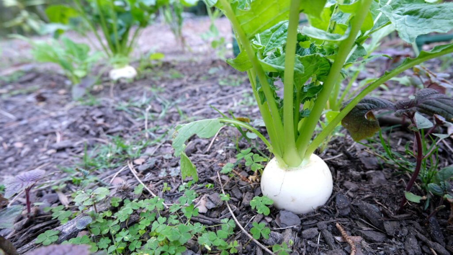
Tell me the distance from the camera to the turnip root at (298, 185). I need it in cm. 28.4 centimetres
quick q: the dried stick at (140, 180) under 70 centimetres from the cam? yep
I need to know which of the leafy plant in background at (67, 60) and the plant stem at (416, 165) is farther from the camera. the leafy plant in background
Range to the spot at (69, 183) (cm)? 39.6 centimetres
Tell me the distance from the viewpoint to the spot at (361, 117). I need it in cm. 28.6 centimetres
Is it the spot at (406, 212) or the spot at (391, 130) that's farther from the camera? the spot at (391, 130)
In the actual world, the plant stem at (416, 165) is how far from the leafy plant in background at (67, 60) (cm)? 76.2 centimetres
